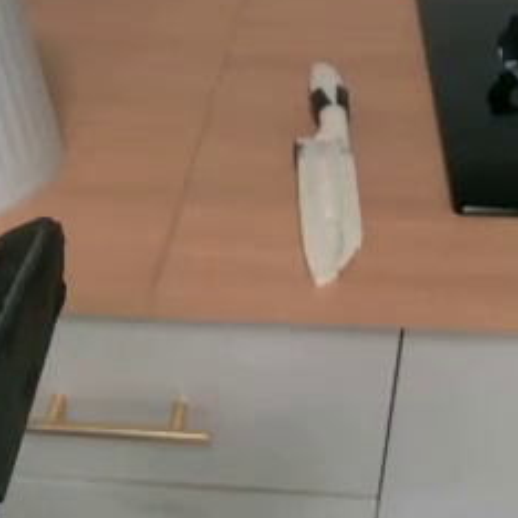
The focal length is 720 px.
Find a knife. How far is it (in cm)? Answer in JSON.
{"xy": [330, 224], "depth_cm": 45.7}
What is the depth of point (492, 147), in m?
0.542
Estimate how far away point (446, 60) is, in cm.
65.0
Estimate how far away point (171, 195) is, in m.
0.505
